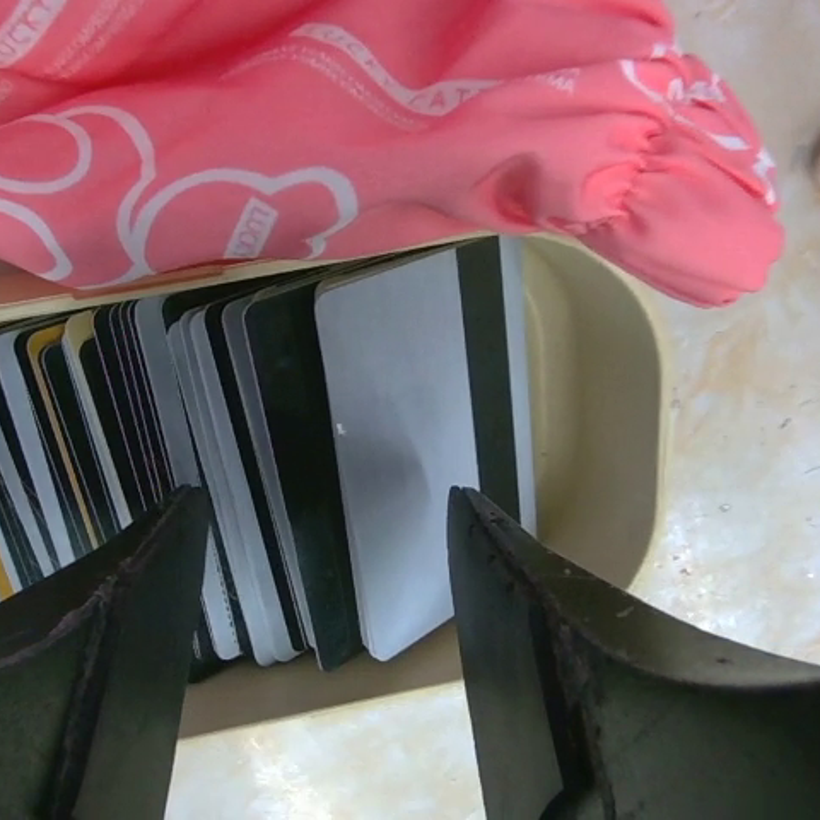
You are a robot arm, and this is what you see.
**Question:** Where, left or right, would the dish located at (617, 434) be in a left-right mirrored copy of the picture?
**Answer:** Left

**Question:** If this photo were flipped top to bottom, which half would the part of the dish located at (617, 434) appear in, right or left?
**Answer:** Right

